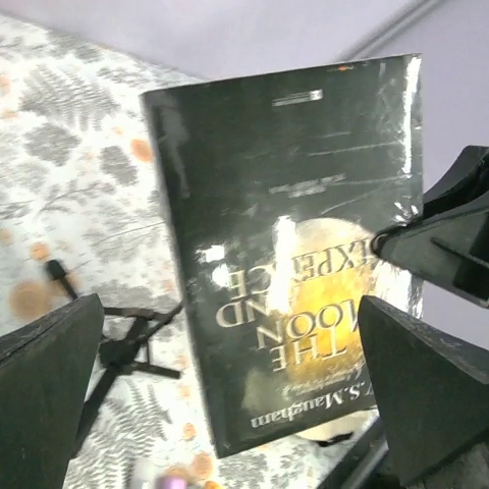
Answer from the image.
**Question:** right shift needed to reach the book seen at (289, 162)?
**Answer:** Yep

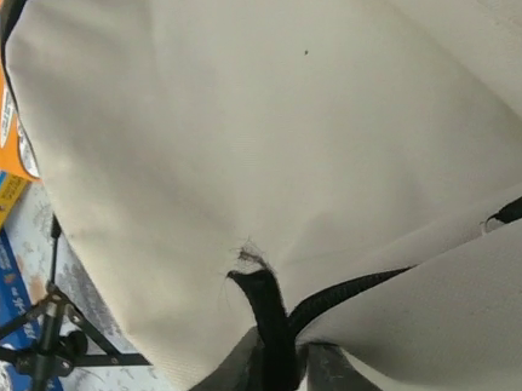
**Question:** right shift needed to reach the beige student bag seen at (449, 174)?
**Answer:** Yep

